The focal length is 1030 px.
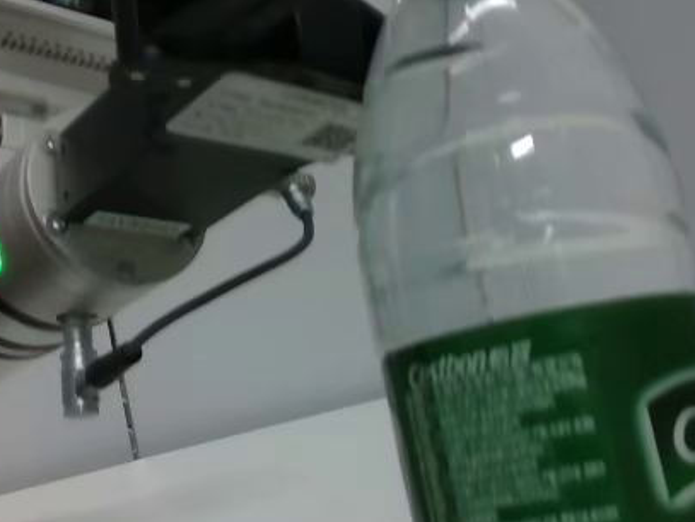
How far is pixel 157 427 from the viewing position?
75.6cm

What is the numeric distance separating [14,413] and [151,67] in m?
0.574

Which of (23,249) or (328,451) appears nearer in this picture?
(23,249)

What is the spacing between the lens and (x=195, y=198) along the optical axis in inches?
10.07

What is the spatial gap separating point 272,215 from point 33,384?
205 millimetres

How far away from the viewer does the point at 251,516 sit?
1.916 ft

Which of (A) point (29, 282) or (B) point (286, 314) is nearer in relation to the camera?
(A) point (29, 282)

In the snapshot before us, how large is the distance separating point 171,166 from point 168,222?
0.033 meters

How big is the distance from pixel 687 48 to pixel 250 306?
14.13 inches

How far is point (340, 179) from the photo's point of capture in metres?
0.779

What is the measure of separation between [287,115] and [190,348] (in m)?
0.554

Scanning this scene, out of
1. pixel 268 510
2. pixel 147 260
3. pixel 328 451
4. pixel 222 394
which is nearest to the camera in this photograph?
pixel 147 260

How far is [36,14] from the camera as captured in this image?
293 millimetres

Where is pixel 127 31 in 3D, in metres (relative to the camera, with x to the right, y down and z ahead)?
(-0.041, -0.043, 0.196)

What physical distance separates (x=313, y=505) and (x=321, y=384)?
0.216 m

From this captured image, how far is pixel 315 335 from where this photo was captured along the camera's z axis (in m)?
0.789

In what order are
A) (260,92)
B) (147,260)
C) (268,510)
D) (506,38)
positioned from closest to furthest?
(506,38) < (260,92) < (147,260) < (268,510)

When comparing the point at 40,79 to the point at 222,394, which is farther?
the point at 222,394

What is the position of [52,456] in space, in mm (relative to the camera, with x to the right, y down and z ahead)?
(-207, 138, 734)

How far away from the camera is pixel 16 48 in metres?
0.300

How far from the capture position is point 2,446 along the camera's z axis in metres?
0.722

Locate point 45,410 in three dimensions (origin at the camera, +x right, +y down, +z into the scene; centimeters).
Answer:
(-21.1, 10.4, 72.8)

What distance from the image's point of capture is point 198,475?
66.4 centimetres
